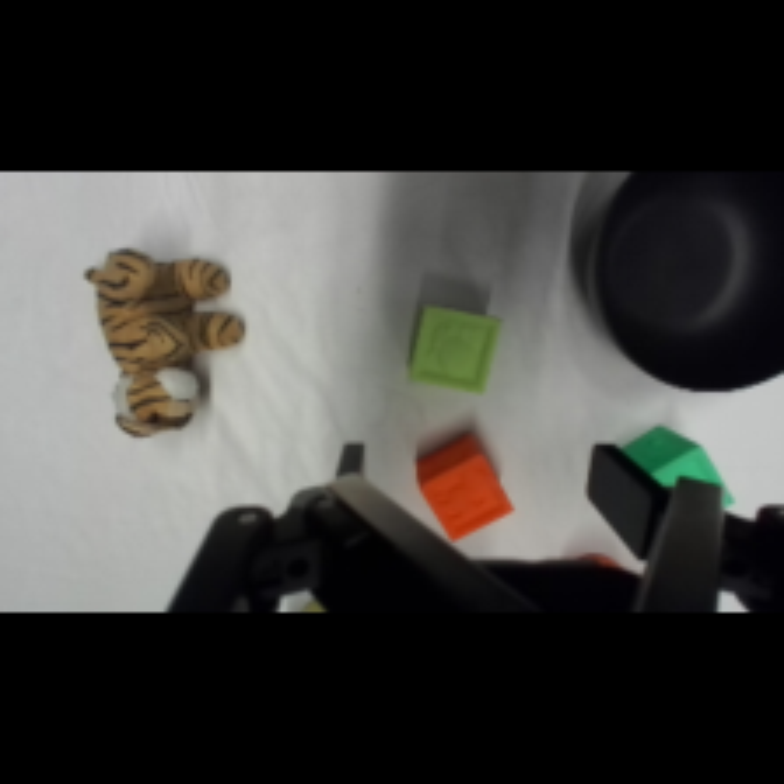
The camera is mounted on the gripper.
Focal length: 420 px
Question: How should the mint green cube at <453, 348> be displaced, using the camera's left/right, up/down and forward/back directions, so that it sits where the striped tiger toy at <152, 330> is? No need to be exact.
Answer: 20 centimeters to the left / 1 centimeter up / 2 centimeters back

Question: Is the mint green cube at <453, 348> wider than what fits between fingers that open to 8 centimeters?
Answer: No

